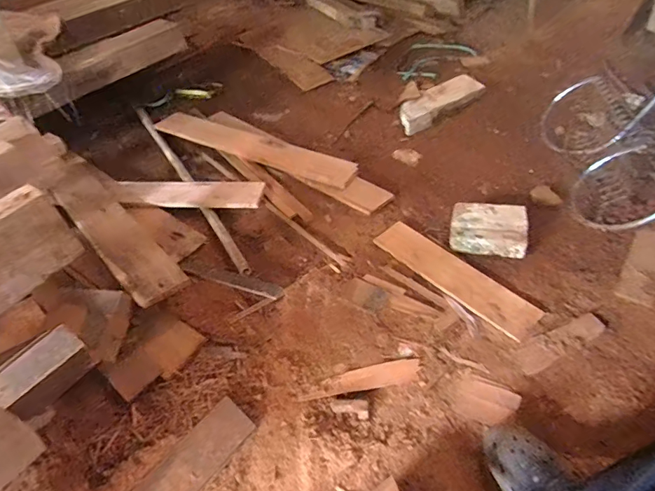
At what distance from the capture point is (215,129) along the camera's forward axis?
146.7 cm

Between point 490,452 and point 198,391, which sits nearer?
point 490,452

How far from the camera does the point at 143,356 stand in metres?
0.899

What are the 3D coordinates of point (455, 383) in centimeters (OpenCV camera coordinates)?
(25.3, 27.2, 84.6)

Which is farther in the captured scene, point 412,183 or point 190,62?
point 190,62

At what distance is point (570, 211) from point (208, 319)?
938mm

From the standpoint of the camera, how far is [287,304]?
1006mm

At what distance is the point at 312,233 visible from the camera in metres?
1.156

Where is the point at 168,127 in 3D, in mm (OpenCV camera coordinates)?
(-572, -426, 1541)

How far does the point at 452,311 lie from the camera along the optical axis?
0.945 m

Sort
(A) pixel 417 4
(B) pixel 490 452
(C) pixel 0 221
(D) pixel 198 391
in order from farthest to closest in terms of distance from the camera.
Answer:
(A) pixel 417 4 → (D) pixel 198 391 → (B) pixel 490 452 → (C) pixel 0 221

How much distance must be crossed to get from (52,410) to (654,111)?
1632 millimetres

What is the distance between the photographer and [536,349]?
0.874 metres

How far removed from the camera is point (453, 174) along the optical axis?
147.7cm

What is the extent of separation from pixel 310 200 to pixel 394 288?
0.370 meters

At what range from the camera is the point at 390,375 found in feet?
2.840

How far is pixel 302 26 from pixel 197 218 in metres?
1.199

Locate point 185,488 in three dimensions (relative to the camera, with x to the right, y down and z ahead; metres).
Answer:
(-0.235, 0.404, 0.718)

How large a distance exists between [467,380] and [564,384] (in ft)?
0.599

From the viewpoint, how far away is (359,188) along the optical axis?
4.037 ft

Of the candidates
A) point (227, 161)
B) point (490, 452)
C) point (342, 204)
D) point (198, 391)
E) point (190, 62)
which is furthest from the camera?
point (190, 62)

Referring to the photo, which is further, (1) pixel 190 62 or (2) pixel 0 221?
(1) pixel 190 62

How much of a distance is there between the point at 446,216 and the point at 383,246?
233 mm
